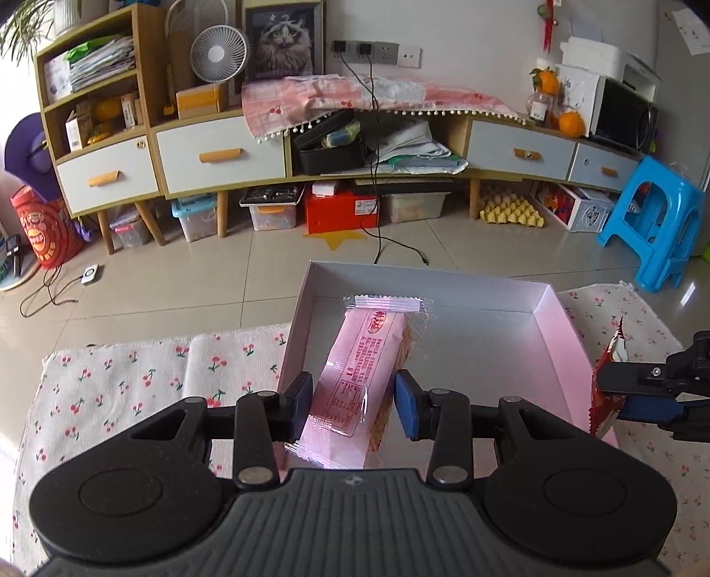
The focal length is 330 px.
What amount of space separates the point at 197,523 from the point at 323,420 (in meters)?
0.089

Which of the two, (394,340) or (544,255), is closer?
(394,340)

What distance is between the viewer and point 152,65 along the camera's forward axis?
1.966 ft

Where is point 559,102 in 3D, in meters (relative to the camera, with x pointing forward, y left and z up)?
(0.877, -0.771, 0.739)

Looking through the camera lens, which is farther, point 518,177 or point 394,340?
point 518,177

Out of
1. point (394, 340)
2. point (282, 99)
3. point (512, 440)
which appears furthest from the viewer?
point (282, 99)

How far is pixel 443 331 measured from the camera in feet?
0.974

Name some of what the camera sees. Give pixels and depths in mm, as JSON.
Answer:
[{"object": "open pink box", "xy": [559, 337], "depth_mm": 266}, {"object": "long pink snack packet", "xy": [364, 377], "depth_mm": 137}, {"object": "low wooden cabinet", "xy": [222, 151], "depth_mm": 766}]

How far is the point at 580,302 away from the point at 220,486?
42.2 centimetres

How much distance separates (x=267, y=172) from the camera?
84.5 centimetres

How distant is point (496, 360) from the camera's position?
0.905ft

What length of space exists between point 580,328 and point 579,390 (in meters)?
0.118

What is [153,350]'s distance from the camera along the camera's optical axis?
268 millimetres

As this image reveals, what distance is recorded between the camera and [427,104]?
78.2 centimetres

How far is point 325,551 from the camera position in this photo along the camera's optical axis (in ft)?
0.133

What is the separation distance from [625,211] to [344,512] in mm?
1435

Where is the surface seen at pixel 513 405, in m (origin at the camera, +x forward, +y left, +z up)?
(0.088, -0.049, -0.031)

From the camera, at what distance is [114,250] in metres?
0.931
